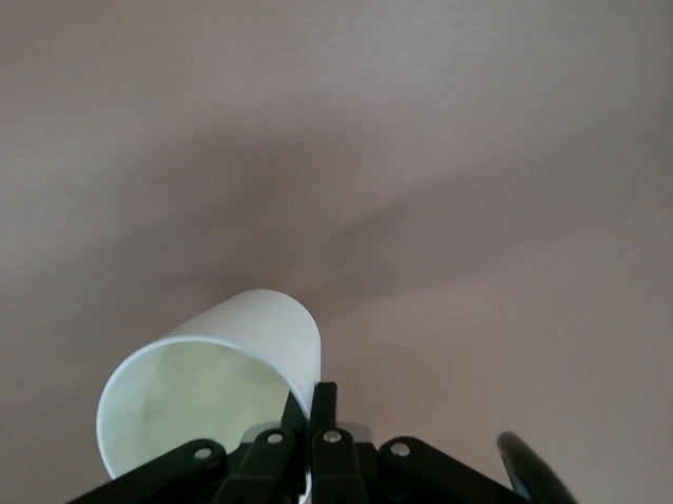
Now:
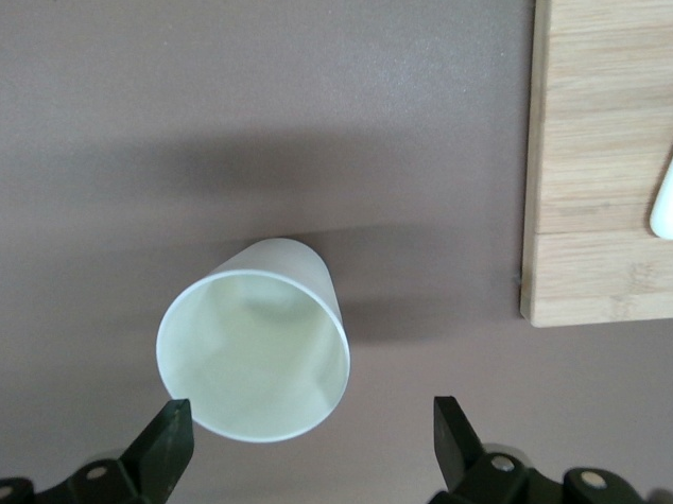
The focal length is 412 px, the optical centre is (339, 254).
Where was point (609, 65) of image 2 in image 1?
out of view
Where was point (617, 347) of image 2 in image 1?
out of view
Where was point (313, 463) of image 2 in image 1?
[542, 394]
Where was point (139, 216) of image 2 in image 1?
[387, 221]
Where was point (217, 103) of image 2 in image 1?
[443, 113]
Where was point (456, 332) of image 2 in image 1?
[656, 255]
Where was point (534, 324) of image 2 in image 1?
out of view
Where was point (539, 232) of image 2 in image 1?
out of view
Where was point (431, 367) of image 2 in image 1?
[636, 290]
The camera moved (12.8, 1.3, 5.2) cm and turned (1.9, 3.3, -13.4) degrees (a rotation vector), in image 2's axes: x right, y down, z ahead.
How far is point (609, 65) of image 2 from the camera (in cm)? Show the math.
In image 1: out of view, so can't triangulate
Depth by eye ~ 18.7 cm
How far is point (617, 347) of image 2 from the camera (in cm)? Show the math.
In image 1: out of view, so can't triangulate
Depth by eye ~ 24.8 cm
